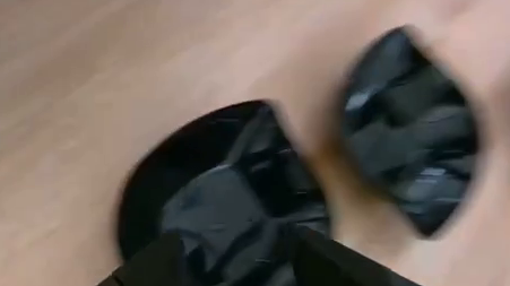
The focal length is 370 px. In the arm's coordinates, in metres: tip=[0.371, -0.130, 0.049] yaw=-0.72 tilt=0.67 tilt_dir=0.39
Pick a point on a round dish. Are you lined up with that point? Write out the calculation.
Round dish: at (221, 228)
Where the gripper would land if lowered straight down: (194, 245)
Offset right in the image: about 0.011 m
Offset up in the image: about 0.007 m
Image right, in the arm's axes = (cos(yaw), sin(yaw)) = (cos(-0.72), sin(-0.72)) = (0.752, -0.659)
Image up, in the arm's axes = (-sin(yaw), cos(yaw)) = (0.659, 0.752)
Move = offset right * image right + offset up * image up = 0.011 * (0.752, -0.659) + 0.007 * (0.659, 0.752) = (0.013, -0.002) m
Target = tip + move = (0.371, -0.130) + (0.013, -0.002) = (0.384, -0.132) m
Length of the move = sqrt(0.013^2 + (-0.002)^2) = 0.013 m
Lined up (within 0.02 m)? 0.013 < 0.02, so yes
